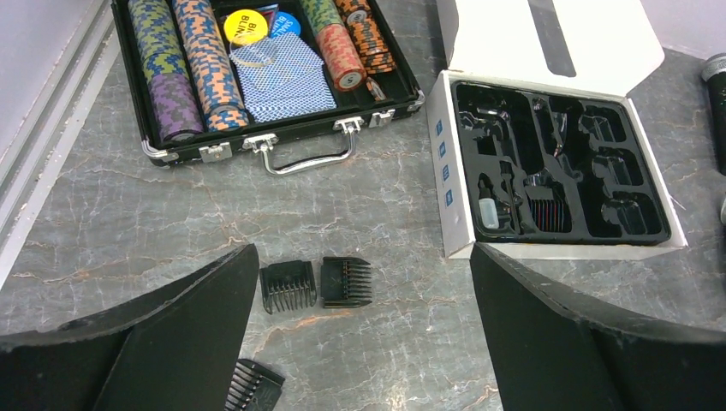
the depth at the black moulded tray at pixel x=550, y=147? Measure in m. The range from the camera to the black moulded tray at pixel x=550, y=147 is 0.435 meters.
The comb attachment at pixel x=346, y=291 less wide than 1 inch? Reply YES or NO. NO.
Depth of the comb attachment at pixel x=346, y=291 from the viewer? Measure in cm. The distance from the camera to the comb attachment at pixel x=346, y=291 is 35.3 centimeters.
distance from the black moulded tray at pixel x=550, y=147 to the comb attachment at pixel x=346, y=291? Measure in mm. The distance of the black moulded tray at pixel x=550, y=147 from the comb attachment at pixel x=346, y=291 is about 292 millimeters.
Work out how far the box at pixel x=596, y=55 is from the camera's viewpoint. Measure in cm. The box at pixel x=596, y=55 appears at a camera distance of 50.5 centimeters.
